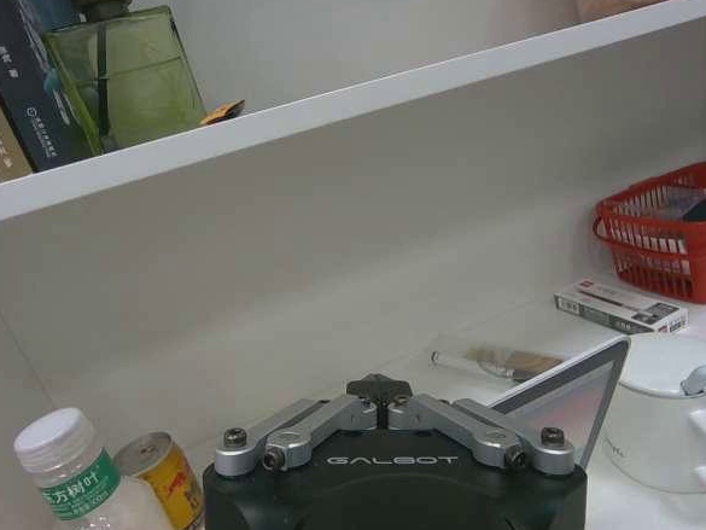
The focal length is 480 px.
Would you say the spot at pixel (16, 64) lies more than 5 inches from where the camera is?
Answer: Yes.
Compute the depth of the spot at pixel (83, 514) in camera coordinates. Use inches.
Answer: 11.6 inches.
The spot at pixel (232, 278) — depth? Use inches.
Answer: 21.0 inches.
What distance separates the spot at pixel (466, 118) from the camera? Use inches.
Answer: 22.8 inches.
Are the camera and the spot at pixel (185, 108) separated by more than 6 inches?
Answer: Yes.
